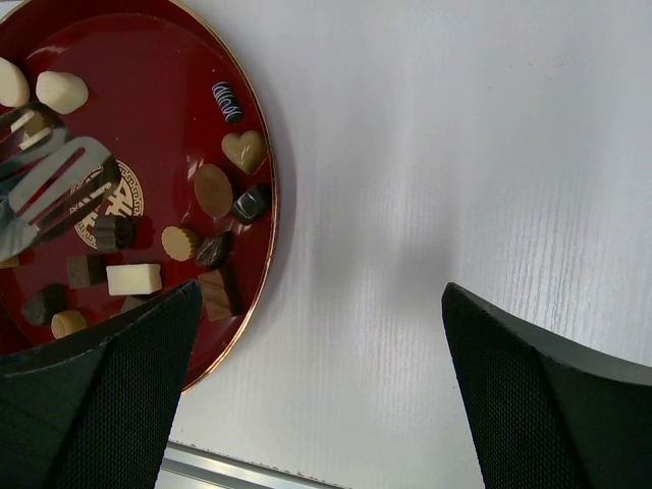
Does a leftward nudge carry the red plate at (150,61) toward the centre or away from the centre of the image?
away from the centre
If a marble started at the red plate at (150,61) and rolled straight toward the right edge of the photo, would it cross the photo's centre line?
yes
